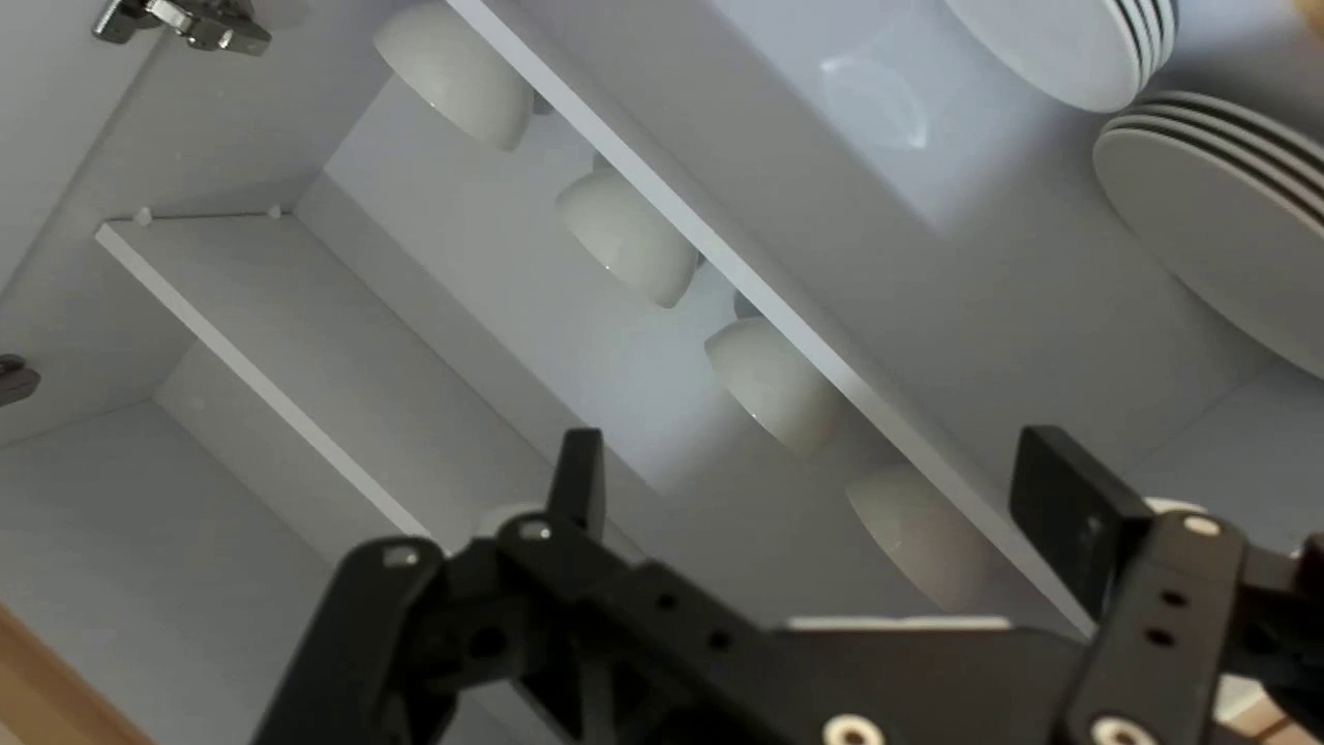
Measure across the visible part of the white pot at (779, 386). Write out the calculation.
True span ≈ 12.4 cm
Edge pixels: (722, 330), (828, 436)
Apparent span = √((828 - 722)² + (436 - 330)²) = 150 px
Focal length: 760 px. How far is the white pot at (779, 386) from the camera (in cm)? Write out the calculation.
Distance from the camera = focal length · true span / apparent span = 760 · 12.4 / 150 = 62.8 cm
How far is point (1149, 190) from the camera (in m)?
0.560
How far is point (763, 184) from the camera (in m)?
0.725
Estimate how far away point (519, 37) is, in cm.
51.6
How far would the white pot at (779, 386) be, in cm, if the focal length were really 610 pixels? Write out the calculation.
Distance from the camera = focal length · true span / apparent span = 610 · 12.4 / 150 = 50.4 cm
